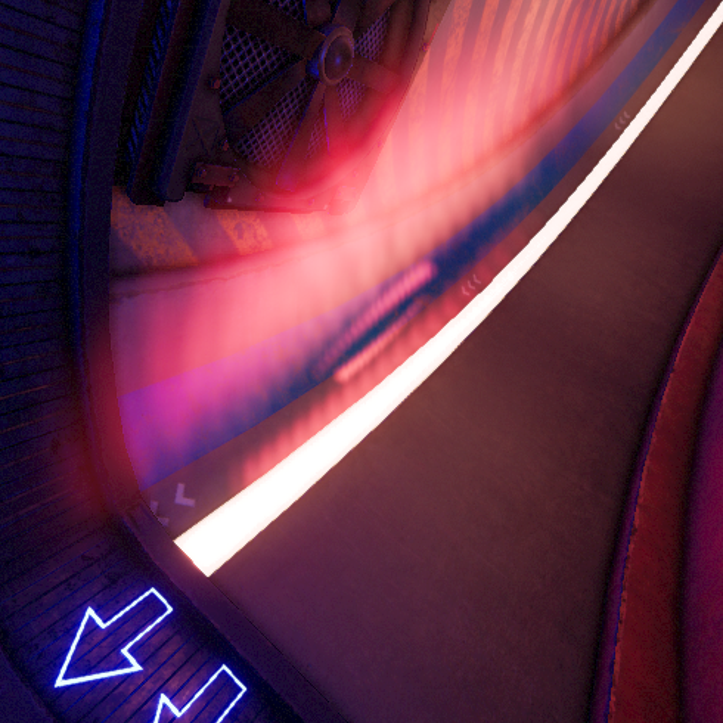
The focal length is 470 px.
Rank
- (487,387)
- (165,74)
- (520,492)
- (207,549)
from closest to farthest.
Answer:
(165,74) → (207,549) → (520,492) → (487,387)

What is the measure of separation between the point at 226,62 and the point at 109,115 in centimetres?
207

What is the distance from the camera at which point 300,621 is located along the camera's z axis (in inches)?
309

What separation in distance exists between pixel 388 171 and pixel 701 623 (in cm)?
1281

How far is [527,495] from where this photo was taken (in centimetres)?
1213

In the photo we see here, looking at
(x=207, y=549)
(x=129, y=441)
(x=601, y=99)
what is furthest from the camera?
(x=601, y=99)

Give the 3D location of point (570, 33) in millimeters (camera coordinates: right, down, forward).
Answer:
(8987, -14113, 19023)

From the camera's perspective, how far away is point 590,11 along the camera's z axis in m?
19.5

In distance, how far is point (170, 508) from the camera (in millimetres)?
7902

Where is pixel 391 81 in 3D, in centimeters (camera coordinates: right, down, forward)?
(64, -578, 933)

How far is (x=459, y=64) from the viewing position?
13206 mm

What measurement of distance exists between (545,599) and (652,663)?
205cm

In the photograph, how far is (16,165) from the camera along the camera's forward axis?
5303 mm

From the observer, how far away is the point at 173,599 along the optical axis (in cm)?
679

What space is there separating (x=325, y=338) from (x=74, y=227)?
6.80 metres

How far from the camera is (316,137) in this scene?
9.32m

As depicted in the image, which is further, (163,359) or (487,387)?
(487,387)

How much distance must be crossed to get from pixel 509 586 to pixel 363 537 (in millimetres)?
3245

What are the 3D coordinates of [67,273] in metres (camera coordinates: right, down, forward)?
(-3.83, -1.17, 6.24)

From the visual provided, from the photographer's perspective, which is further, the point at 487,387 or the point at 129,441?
the point at 487,387

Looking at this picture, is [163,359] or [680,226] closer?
[163,359]

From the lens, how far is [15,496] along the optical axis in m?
6.22

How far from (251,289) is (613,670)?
9777 millimetres
